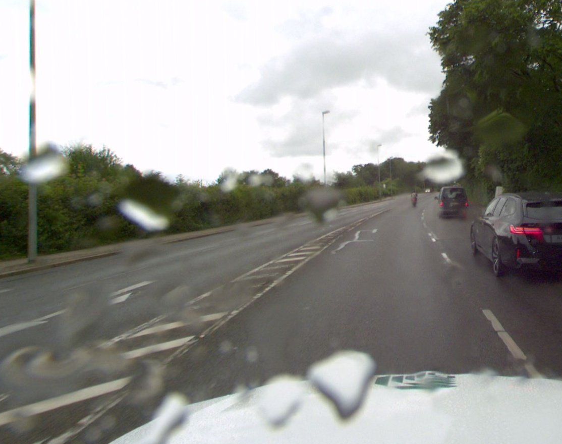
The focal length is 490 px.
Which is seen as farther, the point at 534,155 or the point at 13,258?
the point at 534,155

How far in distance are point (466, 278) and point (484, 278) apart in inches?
25.9

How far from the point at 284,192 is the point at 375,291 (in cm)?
3615

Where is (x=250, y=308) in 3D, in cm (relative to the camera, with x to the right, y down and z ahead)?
(-33, 116, 716)

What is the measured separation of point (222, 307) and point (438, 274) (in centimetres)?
374

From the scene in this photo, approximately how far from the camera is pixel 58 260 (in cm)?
1579

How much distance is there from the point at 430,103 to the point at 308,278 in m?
43.6

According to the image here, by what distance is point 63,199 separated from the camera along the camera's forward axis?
64.1 ft

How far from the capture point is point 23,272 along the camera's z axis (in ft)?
47.0

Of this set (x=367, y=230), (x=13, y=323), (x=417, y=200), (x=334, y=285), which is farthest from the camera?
(x=417, y=200)

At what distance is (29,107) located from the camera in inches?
618

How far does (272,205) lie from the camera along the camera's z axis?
4023cm

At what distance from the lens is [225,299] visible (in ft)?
25.0

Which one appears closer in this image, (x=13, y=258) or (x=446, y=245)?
(x=446, y=245)

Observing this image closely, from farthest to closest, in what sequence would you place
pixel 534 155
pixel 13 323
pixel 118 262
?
pixel 534 155, pixel 118 262, pixel 13 323

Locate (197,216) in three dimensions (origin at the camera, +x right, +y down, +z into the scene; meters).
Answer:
(-4.14, -0.38, 28.97)

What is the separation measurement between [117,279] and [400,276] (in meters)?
5.77

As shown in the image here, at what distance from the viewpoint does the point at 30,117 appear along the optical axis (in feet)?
51.5

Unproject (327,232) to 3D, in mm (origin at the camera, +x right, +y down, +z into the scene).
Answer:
(1896, 386, 18862)

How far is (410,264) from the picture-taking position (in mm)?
9972

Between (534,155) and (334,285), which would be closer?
(334,285)

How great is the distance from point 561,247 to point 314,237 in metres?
10.7

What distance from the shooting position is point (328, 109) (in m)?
51.3
